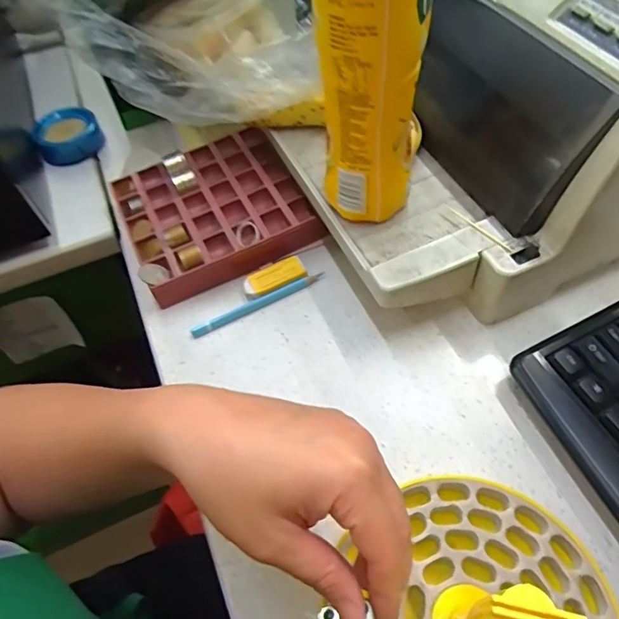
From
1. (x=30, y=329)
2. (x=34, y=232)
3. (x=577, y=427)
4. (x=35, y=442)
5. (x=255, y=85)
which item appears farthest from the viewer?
(x=30, y=329)

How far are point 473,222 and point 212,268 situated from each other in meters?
0.204

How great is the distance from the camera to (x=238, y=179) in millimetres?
449

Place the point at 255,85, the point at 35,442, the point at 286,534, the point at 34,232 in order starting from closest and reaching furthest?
the point at 286,534 < the point at 35,442 < the point at 255,85 < the point at 34,232

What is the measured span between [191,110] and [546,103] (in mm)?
275

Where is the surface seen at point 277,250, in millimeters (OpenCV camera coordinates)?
(-27, -49, 424)

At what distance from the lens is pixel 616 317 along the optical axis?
348 millimetres

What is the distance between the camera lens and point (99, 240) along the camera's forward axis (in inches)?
18.14

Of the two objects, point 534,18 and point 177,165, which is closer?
point 534,18

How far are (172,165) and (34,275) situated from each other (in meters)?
0.160

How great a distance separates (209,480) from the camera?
20.1cm

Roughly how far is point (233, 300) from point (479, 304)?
188mm

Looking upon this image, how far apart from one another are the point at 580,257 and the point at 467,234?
0.264ft

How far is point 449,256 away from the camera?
1.134 feet

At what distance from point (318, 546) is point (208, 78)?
1.129 feet

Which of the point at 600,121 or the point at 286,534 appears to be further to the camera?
the point at 600,121

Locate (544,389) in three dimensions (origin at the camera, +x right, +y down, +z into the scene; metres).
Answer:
(0.155, 0.052, 0.333)

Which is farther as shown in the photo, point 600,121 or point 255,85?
point 255,85

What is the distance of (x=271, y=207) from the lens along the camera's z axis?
0.430 metres

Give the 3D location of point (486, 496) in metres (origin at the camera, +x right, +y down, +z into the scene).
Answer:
(0.104, 0.110, 0.296)

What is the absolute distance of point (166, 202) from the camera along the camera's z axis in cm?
44.1

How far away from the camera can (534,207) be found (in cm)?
33.9

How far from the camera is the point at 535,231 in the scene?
349mm
